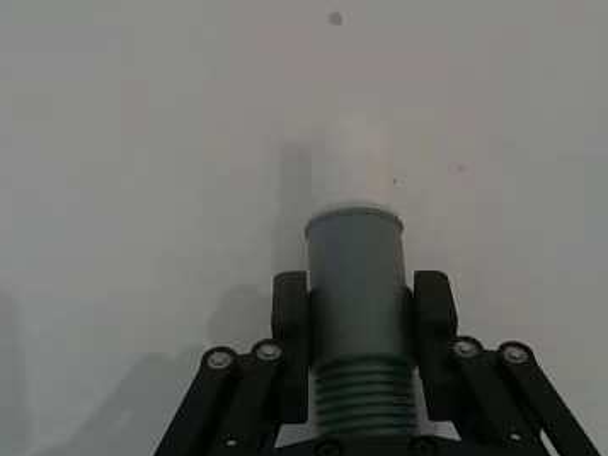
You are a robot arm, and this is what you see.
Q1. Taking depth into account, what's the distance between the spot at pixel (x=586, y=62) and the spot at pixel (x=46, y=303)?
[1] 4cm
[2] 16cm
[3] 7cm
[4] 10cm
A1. [2] 16cm

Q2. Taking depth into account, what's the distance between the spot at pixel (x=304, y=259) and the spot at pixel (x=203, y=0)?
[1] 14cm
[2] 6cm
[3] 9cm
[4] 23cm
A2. [3] 9cm

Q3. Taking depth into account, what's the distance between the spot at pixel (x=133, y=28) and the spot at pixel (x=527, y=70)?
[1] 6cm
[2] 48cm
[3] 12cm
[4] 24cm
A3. [3] 12cm

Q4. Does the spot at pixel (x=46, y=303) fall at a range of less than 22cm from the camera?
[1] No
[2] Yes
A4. [2] Yes

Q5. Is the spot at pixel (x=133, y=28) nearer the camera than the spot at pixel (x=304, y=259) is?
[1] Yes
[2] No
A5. [2] No

